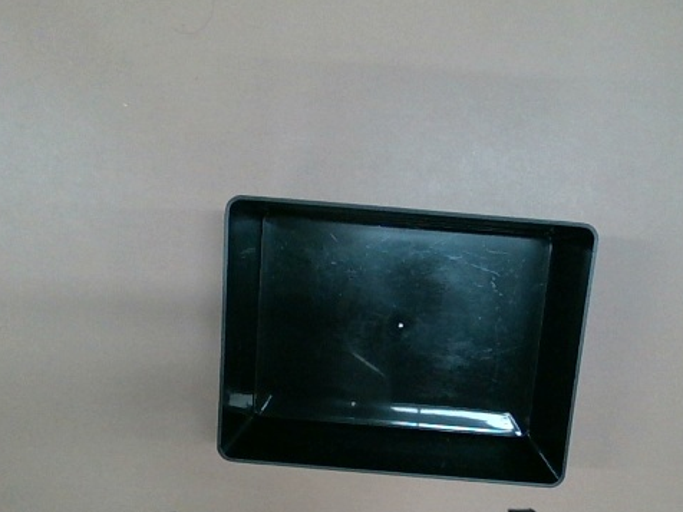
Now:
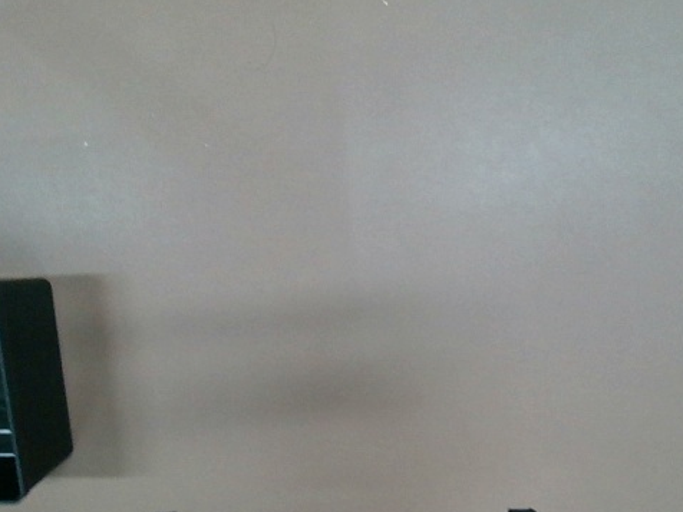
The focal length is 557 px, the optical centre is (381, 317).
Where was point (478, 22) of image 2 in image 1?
[426, 25]
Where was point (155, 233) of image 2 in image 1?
[57, 189]
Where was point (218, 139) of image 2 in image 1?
[139, 100]
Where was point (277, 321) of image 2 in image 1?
[177, 302]
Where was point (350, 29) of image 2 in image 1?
[294, 9]
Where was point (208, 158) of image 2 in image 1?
[125, 118]
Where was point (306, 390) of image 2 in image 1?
[198, 379]
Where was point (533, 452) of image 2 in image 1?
hidden
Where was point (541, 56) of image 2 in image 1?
[484, 71]
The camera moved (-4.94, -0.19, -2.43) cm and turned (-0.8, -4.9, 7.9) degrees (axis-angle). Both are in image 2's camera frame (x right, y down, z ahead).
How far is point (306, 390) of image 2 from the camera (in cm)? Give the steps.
In image 1: (198, 379)
Lens distortion: small
Corrected for the turn = (198, 379) rotated by (0.8, 4.9, -7.9) degrees = (259, 391)
Shift in x = 259 - 306 = -47 px
Pixels from centre = 259 - 381 = -122 px
Depth = (focal length · move right - pixels from centre · move ahead) / shift = (557 · (-4.94) - (-122) · (-2.43)) / (-47) = (-2751.58 - 296.46) / (-47) = -3048.04 / (-47) = 64.9 cm
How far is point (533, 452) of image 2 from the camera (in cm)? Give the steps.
In image 1: hidden, so can't triangulate
Depth ≈ 63.3 cm
